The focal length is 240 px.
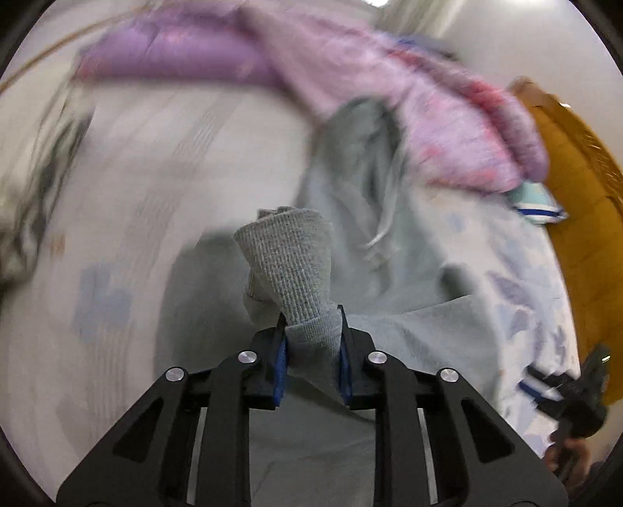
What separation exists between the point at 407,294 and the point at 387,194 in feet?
0.504

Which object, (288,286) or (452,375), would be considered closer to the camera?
(452,375)

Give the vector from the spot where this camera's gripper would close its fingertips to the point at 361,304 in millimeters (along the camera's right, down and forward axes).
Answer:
(57, 24, 134)

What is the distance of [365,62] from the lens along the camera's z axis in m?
0.417

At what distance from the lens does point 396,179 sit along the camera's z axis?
356 mm

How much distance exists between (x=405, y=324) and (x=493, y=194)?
24.88 inches

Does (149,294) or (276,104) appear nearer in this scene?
(149,294)

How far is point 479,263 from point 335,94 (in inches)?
17.60

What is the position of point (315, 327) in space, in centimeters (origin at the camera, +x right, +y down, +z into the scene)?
(0.2, 3.0, 9.4)

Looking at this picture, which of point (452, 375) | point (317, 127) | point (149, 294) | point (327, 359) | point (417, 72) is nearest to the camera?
point (452, 375)

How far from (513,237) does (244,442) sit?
2.462 ft

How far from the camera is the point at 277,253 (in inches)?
4.03

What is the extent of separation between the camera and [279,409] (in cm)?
18.5

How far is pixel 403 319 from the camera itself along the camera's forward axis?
24.1 centimetres

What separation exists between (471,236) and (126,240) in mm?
577

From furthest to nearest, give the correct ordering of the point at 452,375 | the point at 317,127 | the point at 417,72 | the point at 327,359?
the point at 417,72
the point at 317,127
the point at 327,359
the point at 452,375

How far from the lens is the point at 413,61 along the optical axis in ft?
1.700

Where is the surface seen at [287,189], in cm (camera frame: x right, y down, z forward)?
(-3.3, -8.4, 31.4)

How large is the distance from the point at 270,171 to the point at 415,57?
651 mm

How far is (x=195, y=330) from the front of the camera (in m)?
0.197

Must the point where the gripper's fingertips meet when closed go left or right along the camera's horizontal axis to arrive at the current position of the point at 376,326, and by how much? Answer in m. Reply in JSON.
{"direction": "right", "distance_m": 0.066}

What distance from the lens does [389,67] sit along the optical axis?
435 mm

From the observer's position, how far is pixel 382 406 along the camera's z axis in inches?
2.26

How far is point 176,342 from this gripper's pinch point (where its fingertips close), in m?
0.144

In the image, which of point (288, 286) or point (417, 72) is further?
point (417, 72)

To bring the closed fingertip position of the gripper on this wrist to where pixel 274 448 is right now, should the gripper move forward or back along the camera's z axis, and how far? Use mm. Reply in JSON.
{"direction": "forward", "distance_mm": 33}

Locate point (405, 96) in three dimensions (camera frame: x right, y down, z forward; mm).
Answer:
(219, -362, 444)
